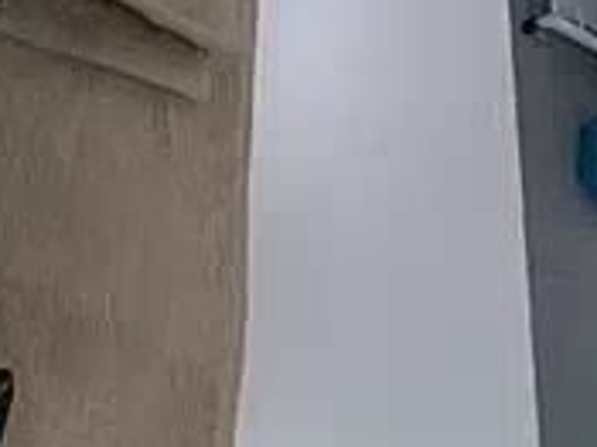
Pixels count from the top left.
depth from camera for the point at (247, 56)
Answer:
33.1 cm
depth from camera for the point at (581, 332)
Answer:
181.0 cm
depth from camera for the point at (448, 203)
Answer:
39.6 cm
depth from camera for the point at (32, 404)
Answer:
24.7 cm
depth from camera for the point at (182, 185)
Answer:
29.7 cm
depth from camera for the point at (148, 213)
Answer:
28.6 cm
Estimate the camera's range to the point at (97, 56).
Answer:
28.2 cm
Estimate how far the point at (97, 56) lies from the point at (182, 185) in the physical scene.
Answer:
6.0 cm
